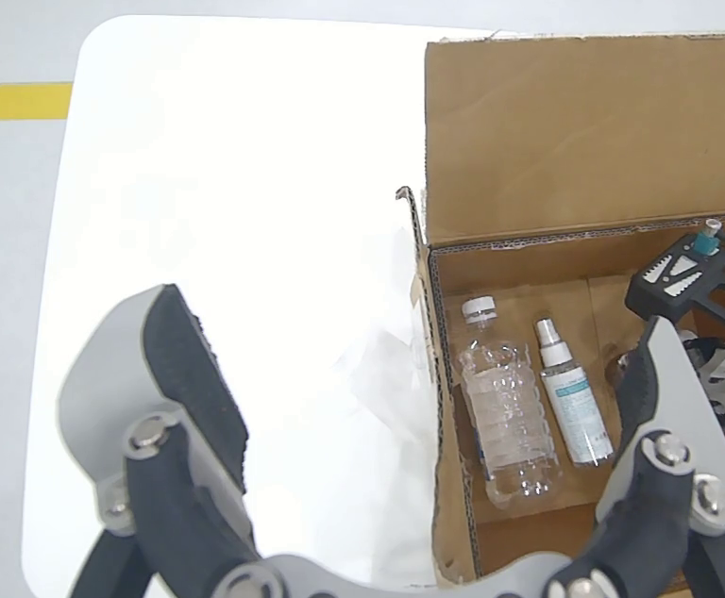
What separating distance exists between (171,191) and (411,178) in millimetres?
241

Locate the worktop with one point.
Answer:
[210, 172]

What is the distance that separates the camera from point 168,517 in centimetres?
7.3

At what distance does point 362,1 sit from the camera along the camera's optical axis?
120.6 centimetres

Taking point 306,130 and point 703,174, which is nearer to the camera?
point 703,174

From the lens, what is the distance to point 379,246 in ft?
1.502

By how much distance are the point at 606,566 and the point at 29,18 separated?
165.7 centimetres

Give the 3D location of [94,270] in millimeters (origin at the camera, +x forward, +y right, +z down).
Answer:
(462, -257, -28)

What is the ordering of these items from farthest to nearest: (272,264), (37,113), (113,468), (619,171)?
(37,113) > (272,264) > (619,171) > (113,468)

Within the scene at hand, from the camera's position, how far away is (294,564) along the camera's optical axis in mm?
66

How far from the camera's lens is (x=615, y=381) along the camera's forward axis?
41.0 cm

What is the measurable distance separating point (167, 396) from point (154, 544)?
27mm

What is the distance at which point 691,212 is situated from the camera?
288 millimetres

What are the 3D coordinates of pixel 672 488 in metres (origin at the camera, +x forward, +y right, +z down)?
(0.066, 0.050, 0.031)

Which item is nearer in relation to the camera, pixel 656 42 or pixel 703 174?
pixel 656 42

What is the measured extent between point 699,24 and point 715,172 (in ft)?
4.629

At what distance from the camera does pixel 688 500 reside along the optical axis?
0.065 m

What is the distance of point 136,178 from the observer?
0.476m
